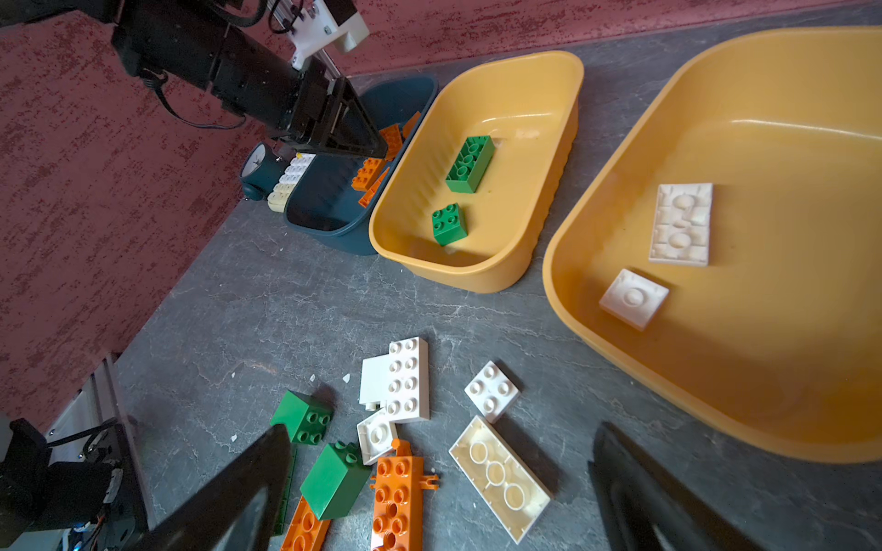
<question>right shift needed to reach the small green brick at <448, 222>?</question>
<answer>Yes.</answer>
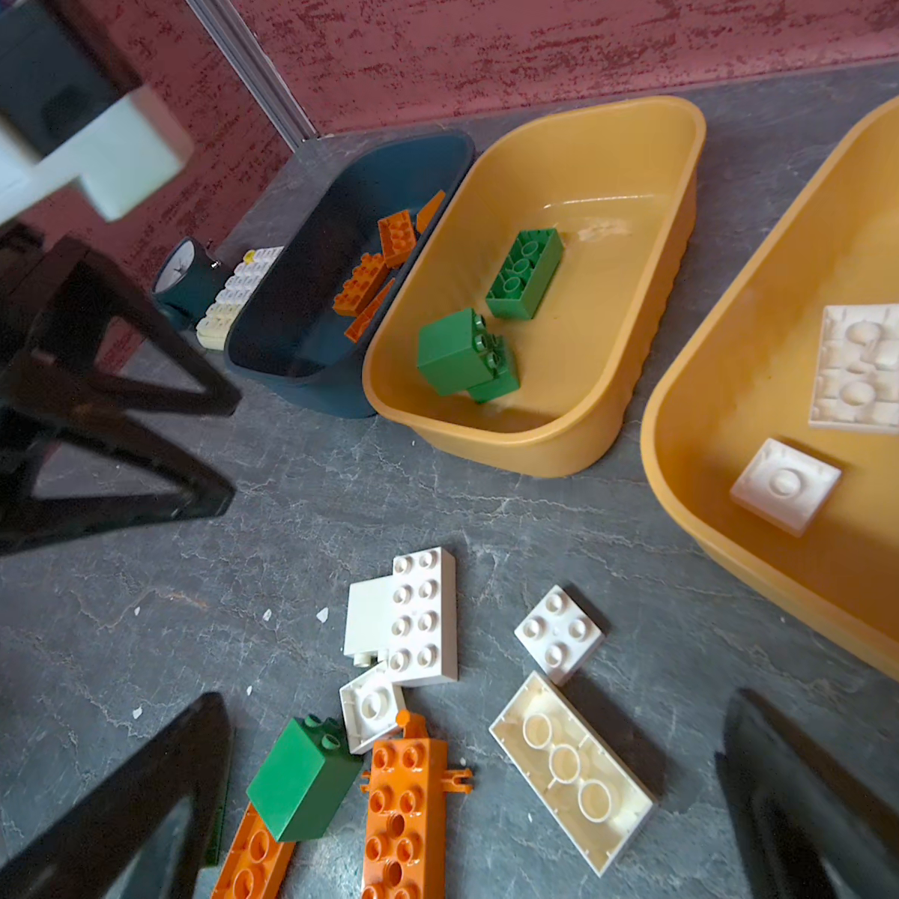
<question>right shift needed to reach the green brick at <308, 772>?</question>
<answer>No.</answer>
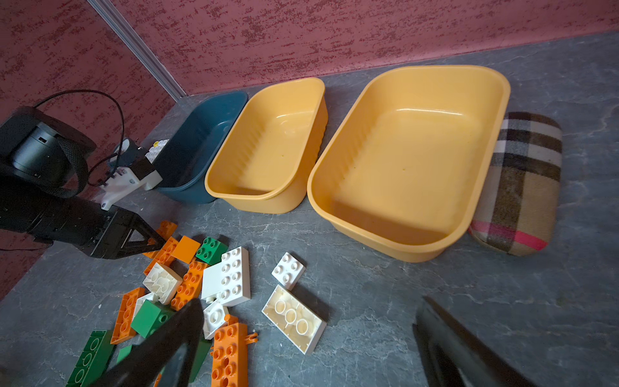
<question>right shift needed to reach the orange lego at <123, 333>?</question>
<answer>No.</answer>
